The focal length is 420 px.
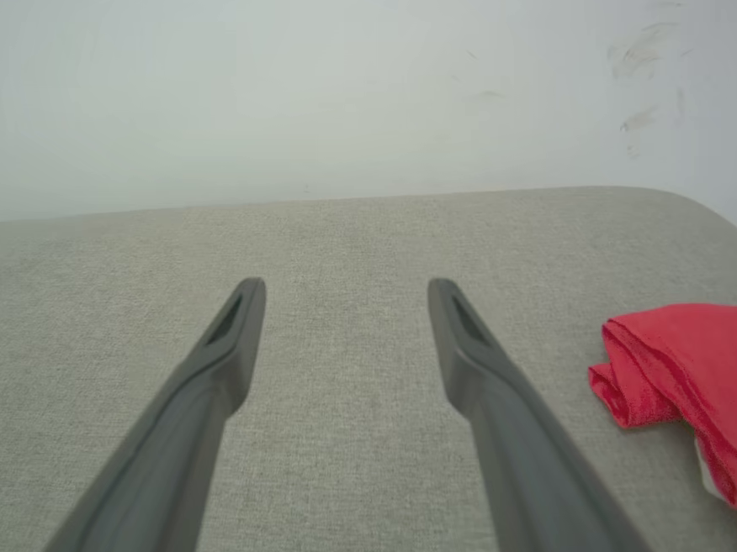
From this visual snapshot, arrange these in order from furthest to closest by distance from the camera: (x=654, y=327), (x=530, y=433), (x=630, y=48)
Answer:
1. (x=630, y=48)
2. (x=654, y=327)
3. (x=530, y=433)

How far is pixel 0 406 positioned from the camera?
0.25 metres

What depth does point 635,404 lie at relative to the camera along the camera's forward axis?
21.7cm

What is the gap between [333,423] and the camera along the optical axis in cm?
23.2

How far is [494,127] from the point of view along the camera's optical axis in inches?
23.00

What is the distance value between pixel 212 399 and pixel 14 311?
1.220ft

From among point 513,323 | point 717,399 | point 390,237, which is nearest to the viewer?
point 717,399

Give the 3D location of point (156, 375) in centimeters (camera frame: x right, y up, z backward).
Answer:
(-13.9, -6.5, -26.2)

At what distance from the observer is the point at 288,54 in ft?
1.76

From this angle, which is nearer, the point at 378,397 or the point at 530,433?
the point at 530,433

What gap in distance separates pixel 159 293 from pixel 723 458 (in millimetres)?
362

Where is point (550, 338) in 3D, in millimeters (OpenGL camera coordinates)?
(119, -41, -278)

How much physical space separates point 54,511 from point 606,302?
0.36m

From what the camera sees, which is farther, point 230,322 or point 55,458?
point 55,458

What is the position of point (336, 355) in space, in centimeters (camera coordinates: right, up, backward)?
(-2.1, -5.2, -26.9)

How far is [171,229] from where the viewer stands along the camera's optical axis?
0.43 meters

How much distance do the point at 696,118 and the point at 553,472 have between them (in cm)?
69.5

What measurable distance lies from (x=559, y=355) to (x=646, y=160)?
1.601 ft

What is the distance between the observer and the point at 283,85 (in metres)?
0.56

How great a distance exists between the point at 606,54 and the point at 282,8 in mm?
416

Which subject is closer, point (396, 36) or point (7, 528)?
point (7, 528)

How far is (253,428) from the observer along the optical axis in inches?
9.07

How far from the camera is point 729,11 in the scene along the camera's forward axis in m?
0.49
